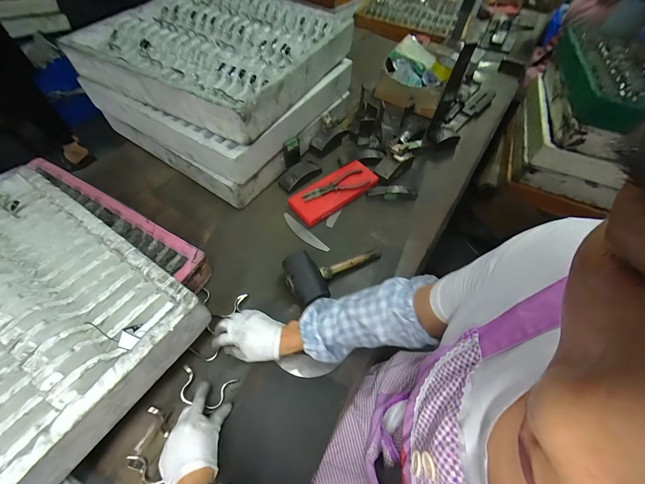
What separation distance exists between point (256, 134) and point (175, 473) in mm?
596

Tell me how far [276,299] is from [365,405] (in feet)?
0.92

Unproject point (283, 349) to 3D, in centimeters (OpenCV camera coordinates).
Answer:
(-6.6, 18.4, 48.0)

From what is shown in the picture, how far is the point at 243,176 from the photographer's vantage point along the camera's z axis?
25.83 inches

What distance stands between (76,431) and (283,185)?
0.61m

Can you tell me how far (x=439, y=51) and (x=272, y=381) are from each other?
1404mm

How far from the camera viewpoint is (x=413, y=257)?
27.59 inches

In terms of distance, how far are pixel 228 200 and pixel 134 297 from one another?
0.35 m

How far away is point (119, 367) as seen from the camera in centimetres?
36.6

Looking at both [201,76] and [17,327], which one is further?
[201,76]

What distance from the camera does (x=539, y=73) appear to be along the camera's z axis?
1.38 m

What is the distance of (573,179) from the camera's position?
1.05 m

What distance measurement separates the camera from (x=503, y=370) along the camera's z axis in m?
0.23

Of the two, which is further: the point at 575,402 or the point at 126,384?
the point at 126,384

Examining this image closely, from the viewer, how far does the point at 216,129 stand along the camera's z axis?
2.043 ft

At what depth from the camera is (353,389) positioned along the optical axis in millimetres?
525

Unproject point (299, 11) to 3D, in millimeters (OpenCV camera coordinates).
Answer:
(-65, -645, 784)

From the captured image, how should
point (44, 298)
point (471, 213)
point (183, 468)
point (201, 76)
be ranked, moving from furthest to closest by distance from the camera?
1. point (471, 213)
2. point (201, 76)
3. point (44, 298)
4. point (183, 468)

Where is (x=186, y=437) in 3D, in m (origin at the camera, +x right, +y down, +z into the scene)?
(-0.190, 0.273, 0.391)

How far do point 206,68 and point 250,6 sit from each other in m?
0.35

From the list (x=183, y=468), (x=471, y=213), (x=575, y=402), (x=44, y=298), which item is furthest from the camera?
(x=471, y=213)

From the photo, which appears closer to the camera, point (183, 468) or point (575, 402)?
point (575, 402)

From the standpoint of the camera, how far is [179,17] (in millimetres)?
803
